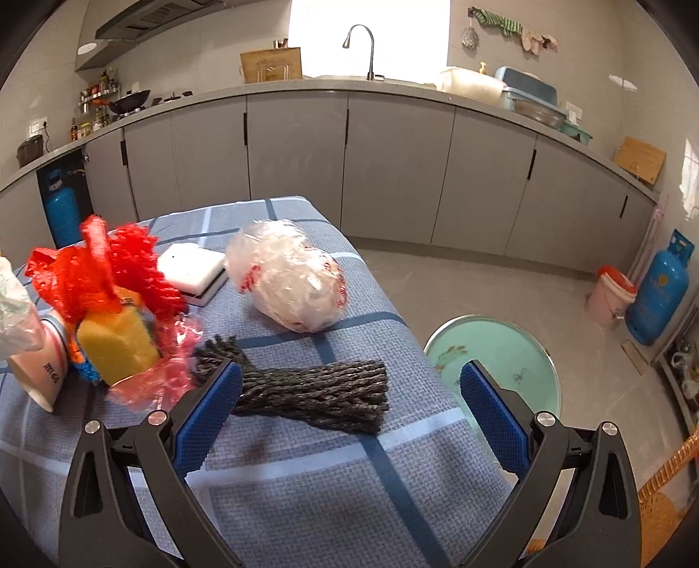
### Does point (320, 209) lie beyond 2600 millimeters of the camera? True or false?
False.

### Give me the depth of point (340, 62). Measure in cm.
114.3 centimeters.

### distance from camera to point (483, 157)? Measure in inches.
37.2 inches.

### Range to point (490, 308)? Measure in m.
1.024 meters.

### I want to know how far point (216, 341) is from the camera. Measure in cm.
15.3 centimeters.

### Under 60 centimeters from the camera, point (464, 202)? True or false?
False.

